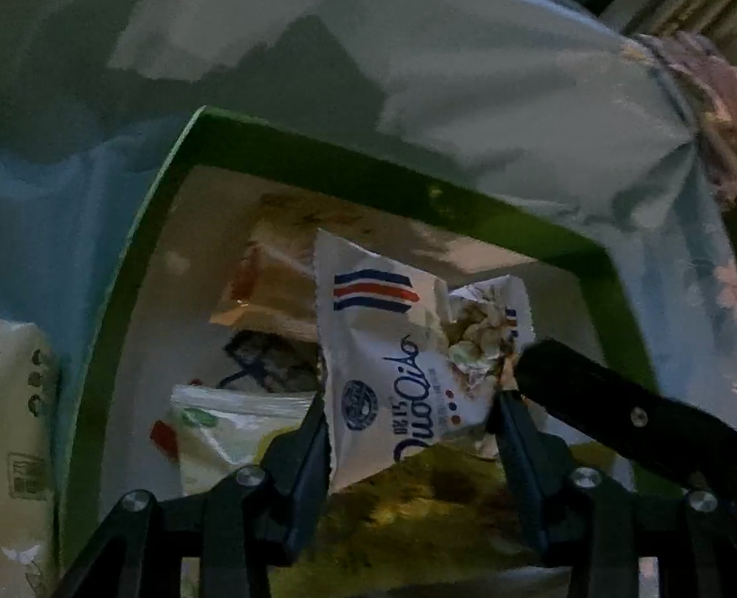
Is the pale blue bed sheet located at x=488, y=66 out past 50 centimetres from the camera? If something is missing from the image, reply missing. No.
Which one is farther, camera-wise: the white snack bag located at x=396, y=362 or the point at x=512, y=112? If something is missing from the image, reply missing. point at x=512, y=112
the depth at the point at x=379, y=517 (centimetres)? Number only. 11.5
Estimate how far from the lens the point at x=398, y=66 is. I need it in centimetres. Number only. 30.0
